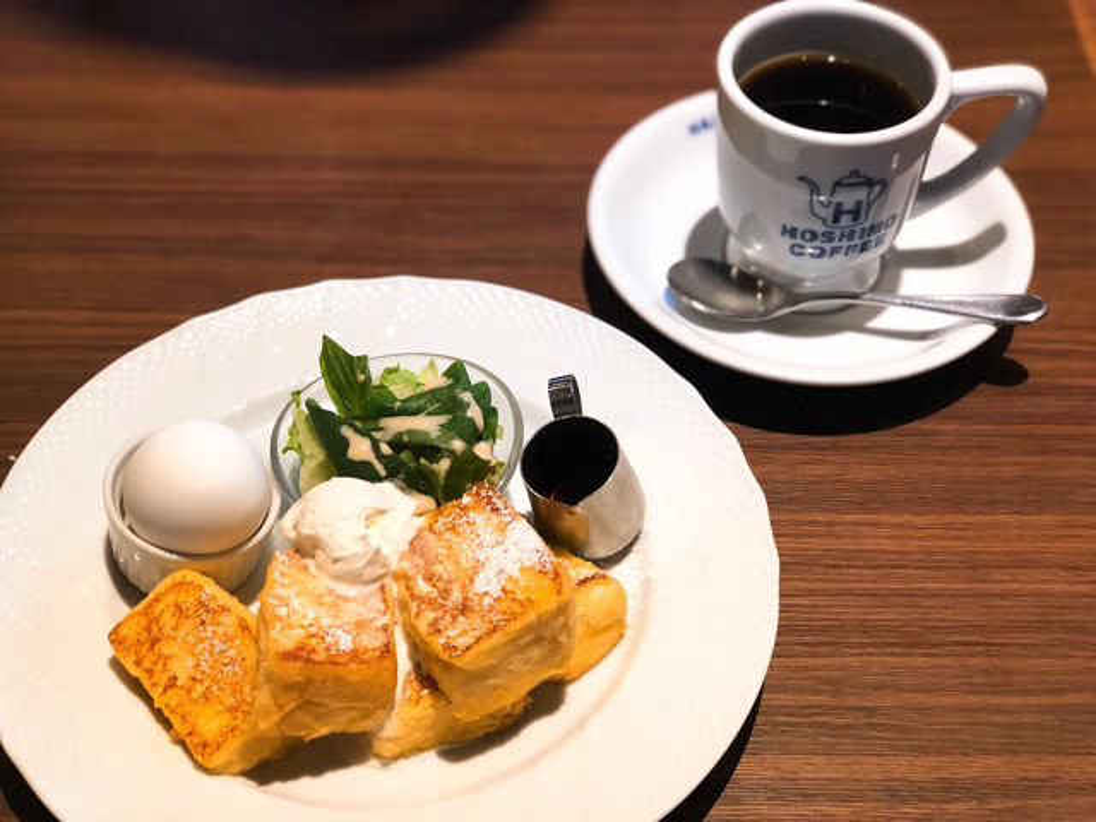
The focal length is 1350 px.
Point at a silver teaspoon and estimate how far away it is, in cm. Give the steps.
Pixel: (774, 298)
Opposite edges: (672, 288), (1045, 312)
Span in the image = √((1045 - 672)² + (312 - 288)²) = 374 px
True span ≈ 12.7 cm
Distance from the camera = focal length × true span / span in the image = 1350 × 12.7 / 374 = 45.8 cm
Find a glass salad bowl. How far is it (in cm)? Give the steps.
Pixel: (411, 363)
Opposite edges: (271, 435), (516, 403)
Span in the image = √((516 - 271)² + (435 - 403)²) = 247 px
True span ≈ 7.8 cm
Distance from the camera = focal length × true span / span in the image = 1350 × 7.8 / 247 = 42.6 cm
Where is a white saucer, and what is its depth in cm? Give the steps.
Pixel: (800, 348)
Opposite edges: (588, 214), (1023, 290)
Span in the image = √((1023 - 588)² + (290 - 214)²) = 442 px
True span ≈ 15.7 cm
Distance from the camera = focal length × true span / span in the image = 1350 × 15.7 / 442 = 48.0 cm
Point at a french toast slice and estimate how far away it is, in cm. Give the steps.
Pixel: (485, 603)
Opposite edges: (461, 497), (507, 704)
Span in the image = √((507 - 461)² + (704 - 497)²) = 212 px
True span ≈ 5.8 cm
Distance from the camera = focal length × true span / span in the image = 1350 × 5.8 / 212 = 36.9 cm
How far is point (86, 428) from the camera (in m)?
0.425
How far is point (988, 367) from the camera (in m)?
0.467
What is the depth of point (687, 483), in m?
0.422
